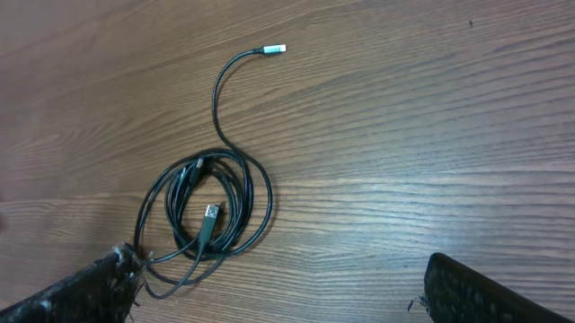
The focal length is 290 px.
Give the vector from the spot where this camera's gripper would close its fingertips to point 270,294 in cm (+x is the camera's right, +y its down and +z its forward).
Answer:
(-1.4, 10.2, 20.1)

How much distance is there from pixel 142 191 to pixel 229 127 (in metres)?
0.158

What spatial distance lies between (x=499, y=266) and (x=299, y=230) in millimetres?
172

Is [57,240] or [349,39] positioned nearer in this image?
[349,39]

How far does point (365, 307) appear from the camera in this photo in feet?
0.847

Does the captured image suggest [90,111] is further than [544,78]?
Yes

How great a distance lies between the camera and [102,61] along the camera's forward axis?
0.545 metres

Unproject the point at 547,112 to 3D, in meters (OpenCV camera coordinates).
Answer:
(0.222, -0.040, 0.243)

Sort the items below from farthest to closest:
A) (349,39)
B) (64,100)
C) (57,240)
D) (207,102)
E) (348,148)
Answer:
(64,100) → (57,240) → (207,102) → (349,39) → (348,148)

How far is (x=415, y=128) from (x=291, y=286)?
7.80 inches

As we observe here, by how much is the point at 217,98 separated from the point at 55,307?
1.182ft

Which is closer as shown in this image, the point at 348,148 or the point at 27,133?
the point at 348,148

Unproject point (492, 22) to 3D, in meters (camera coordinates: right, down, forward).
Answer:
(0.203, -0.134, 0.281)

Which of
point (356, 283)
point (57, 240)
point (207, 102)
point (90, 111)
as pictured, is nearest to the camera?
point (356, 283)

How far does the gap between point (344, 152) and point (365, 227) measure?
0.079 metres

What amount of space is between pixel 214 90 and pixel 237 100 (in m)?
0.040

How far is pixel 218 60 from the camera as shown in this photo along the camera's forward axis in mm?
419

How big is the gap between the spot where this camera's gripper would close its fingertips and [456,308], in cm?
5.1

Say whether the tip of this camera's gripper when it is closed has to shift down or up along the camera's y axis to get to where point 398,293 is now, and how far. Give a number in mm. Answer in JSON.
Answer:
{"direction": "down", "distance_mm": 81}

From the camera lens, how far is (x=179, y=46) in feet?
1.525

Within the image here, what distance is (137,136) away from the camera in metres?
0.445

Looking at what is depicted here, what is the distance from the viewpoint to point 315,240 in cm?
29.3

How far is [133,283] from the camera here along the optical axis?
9.3 centimetres

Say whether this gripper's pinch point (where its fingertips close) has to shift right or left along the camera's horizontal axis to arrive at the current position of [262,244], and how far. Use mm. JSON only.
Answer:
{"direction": "left", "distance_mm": 24}

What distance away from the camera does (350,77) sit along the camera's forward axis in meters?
0.327

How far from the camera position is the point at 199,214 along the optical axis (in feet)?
1.175

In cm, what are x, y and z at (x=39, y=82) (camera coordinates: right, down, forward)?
(-53.2, -16.8, 62.5)
